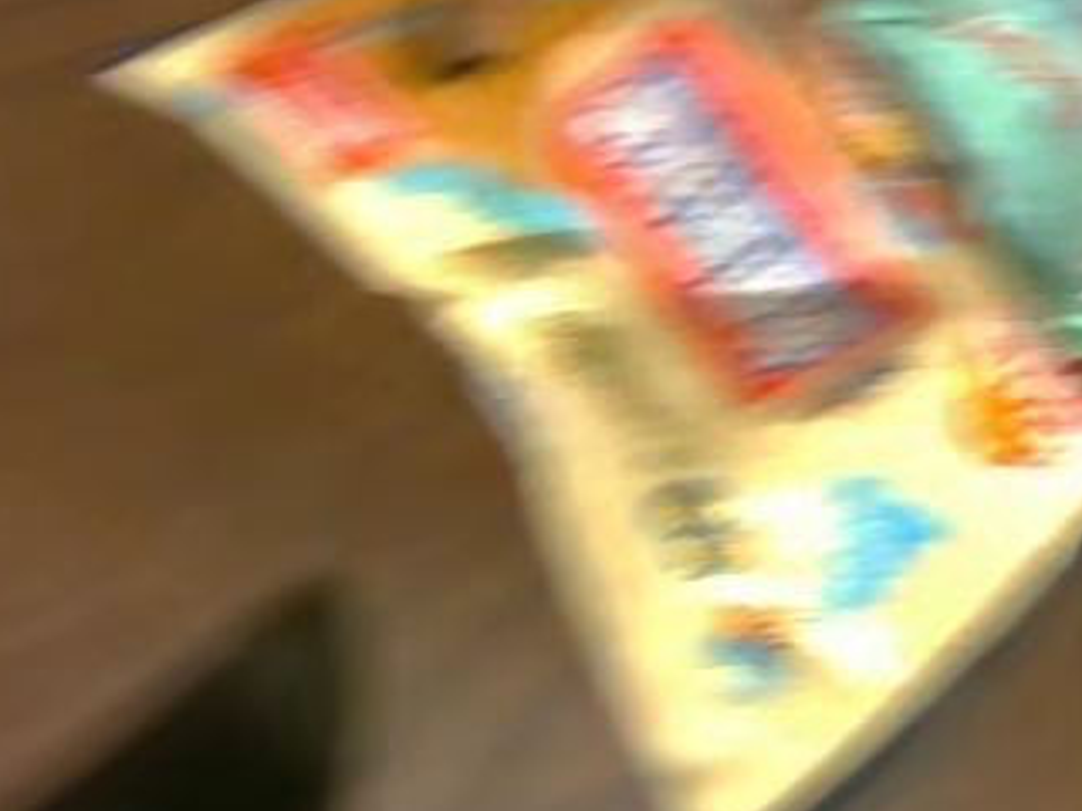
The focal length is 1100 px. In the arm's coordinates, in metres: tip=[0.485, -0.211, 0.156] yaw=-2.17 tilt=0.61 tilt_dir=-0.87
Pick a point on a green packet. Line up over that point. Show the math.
Green packet: pixel (1026, 28)
Where the gripper would land: (590, 518)
Error right in the image ≈ 0.103 m
Error up in the image ≈ 0.113 m
Image right, in the arm's axes = (cos(yaw), sin(yaw)) = (cos(-2.17), sin(-2.17)) = (-0.564, -0.826)
Image up, in the arm's axes = (-sin(yaw), cos(yaw)) = (0.826, -0.564)
Move = error right × image right + error up × image up = 0.103 × (-0.564, -0.826) + 0.113 × (0.826, -0.564) = (0.035, -0.149) m
Goal = tip + move = (0.485, -0.211) + (0.035, -0.149) = (0.520, -0.360) m
Distance to move = √(0.035² + (-0.149)²) = 0.153 m
Lined up already (within 0.02 m)? 0.153 ≥ 0.02, so no
